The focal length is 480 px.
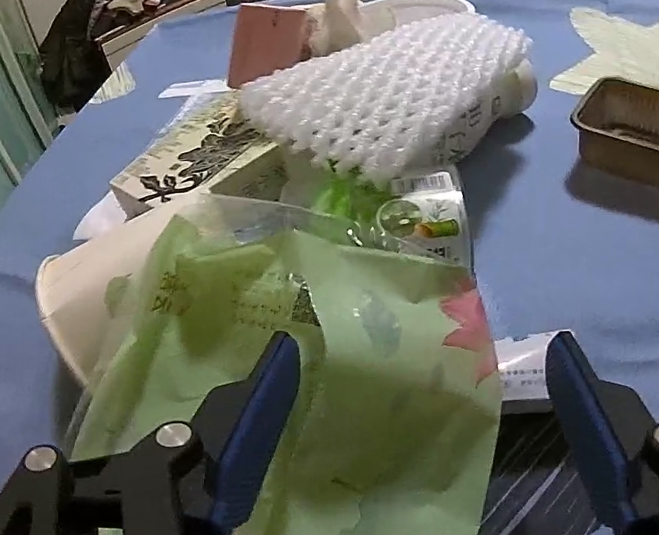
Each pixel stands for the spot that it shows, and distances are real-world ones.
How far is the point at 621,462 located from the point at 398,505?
7.1cm

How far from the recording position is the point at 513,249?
20.1 centimetres

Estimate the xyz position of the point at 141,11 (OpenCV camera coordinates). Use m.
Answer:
(-0.817, -1.003, 1.661)

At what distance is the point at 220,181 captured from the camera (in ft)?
0.773

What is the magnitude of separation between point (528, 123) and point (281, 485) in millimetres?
240

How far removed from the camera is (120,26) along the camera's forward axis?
5.471ft

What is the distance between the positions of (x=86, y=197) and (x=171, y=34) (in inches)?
11.01

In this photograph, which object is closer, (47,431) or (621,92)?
(47,431)

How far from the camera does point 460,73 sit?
185mm

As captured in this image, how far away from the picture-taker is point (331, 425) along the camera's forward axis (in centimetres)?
12.3

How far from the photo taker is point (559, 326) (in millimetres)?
170

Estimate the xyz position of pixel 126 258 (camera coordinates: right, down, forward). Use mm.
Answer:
(-79, -2, 174)

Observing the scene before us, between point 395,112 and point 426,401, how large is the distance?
4.21 inches

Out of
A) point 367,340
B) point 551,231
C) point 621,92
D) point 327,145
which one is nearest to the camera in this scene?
point 367,340

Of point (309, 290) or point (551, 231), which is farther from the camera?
point (551, 231)

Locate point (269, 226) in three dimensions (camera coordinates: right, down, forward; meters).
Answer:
(-0.019, -0.012, 0.148)

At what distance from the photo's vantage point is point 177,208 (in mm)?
186

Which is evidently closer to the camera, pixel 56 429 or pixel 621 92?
pixel 56 429

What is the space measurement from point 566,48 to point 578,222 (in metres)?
0.200

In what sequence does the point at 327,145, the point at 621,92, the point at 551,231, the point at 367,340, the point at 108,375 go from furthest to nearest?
the point at 621,92
the point at 551,231
the point at 327,145
the point at 108,375
the point at 367,340

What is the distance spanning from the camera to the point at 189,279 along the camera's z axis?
146 millimetres

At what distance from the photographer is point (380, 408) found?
12.3cm
